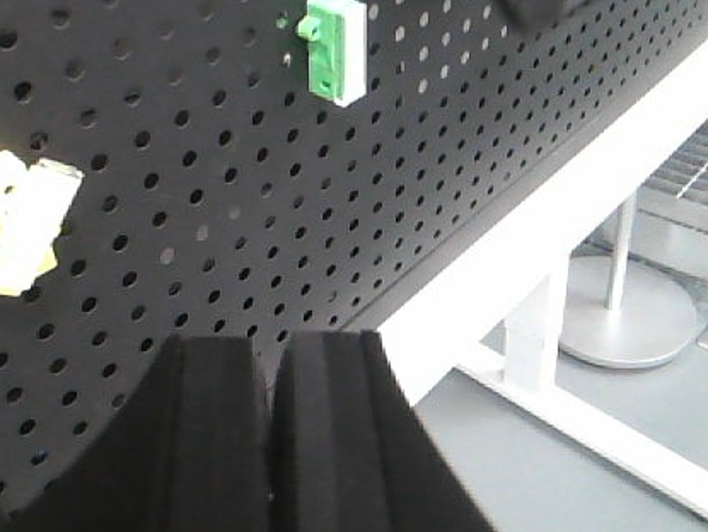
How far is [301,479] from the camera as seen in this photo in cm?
8.0

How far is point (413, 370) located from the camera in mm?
422

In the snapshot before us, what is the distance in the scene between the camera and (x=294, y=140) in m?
0.311

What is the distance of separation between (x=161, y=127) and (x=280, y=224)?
7.8 centimetres

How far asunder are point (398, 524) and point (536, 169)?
429 mm

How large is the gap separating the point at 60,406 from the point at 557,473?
119.4cm

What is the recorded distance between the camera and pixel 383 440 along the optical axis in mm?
88

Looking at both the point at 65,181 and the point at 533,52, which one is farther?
the point at 533,52

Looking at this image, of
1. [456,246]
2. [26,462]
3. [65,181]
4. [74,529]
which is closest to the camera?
[74,529]

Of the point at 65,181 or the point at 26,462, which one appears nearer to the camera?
the point at 65,181

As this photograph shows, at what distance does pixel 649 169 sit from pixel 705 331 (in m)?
1.128

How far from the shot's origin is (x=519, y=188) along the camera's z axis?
476mm

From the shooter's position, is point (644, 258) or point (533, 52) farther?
point (644, 258)

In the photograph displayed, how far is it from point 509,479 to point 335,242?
3.568ft

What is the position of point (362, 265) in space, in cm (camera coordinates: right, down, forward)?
(0.4, 0.0, 38.5)

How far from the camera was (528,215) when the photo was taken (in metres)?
0.483

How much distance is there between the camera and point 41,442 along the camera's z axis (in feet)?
0.918

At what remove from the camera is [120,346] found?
28.8 centimetres

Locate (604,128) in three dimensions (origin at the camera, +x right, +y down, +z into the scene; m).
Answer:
(0.153, -0.085, 0.528)

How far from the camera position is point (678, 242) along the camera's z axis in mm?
1589

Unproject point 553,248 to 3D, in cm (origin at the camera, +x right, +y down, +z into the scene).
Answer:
(11.2, -1.1, 49.1)

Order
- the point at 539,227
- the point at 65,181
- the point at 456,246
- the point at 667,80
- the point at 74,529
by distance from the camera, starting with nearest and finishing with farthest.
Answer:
the point at 74,529 → the point at 65,181 → the point at 456,246 → the point at 539,227 → the point at 667,80

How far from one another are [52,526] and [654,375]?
1537 millimetres
